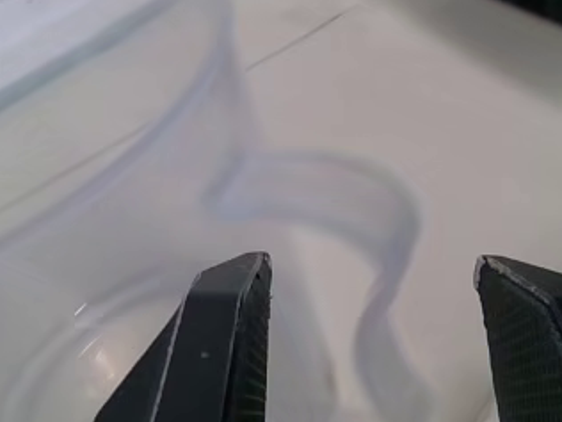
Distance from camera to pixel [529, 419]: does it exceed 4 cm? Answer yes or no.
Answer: yes
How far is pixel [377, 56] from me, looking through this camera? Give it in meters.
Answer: Estimated at 0.284 m.
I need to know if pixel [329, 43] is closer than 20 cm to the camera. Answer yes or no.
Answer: no
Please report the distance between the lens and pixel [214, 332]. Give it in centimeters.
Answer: Its depth is about 7.1 cm.
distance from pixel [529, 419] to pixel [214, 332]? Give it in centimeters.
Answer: ~3.5 cm
